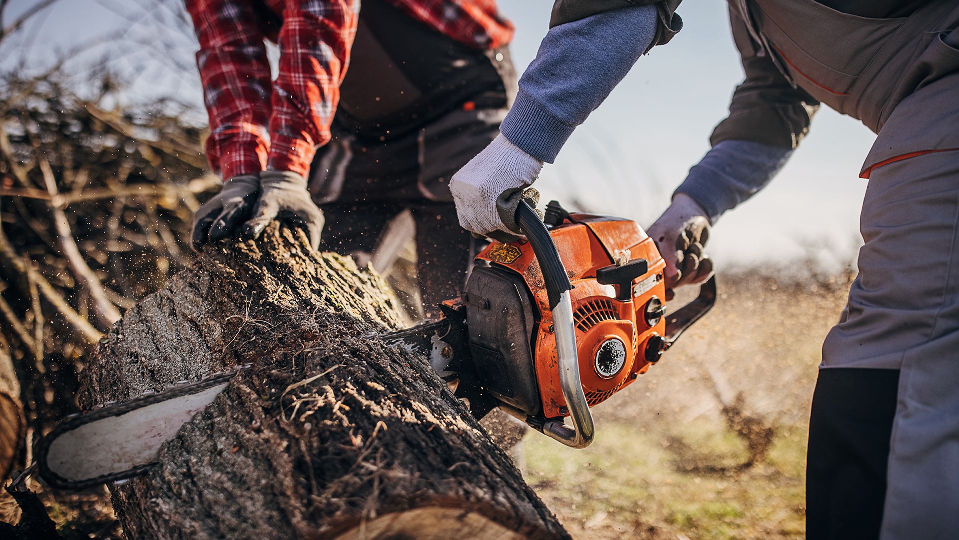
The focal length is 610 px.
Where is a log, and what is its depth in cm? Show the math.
Pixel: (300, 411)
Edge pixels: (116, 327), (565, 534)
Apparent size = √((565 − 116)² + (534 − 327)²) = 494 px
Physical size ≈ 48.6 cm
Distance = focal length × physical size ÷ apparent size = 610 × 48.6 ÷ 494 = 60.0 cm
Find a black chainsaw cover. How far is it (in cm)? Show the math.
Pixel: (502, 335)
Edge pixels: (488, 268), (519, 408)
Apparent size = √((519 − 488)² + (408 − 268)²) = 143 px
Physical size ≈ 17.8 cm
Distance = focal length × physical size ÷ apparent size = 610 × 17.8 ÷ 143 = 75.9 cm
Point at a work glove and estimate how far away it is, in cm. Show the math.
Pixel: (495, 189)
Edge pixels: (475, 233), (514, 144)
Apparent size = √((514 − 475)² + (233 − 144)²) = 97 px
Physical size ≈ 11.4 cm
Distance = focal length × physical size ÷ apparent size = 610 × 11.4 ÷ 97 = 71.7 cm
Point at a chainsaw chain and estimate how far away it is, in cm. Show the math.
Pixel: (113, 412)
Edge pixels: (38, 472), (251, 364)
Apparent size = √((251 − 38)² + (472 − 364)²) = 239 px
Physical size ≈ 23.1 cm
Distance = focal length × physical size ÷ apparent size = 610 × 23.1 ÷ 239 = 59.0 cm
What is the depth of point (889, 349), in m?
0.57
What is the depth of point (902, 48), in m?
0.66
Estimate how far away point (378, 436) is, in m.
0.55
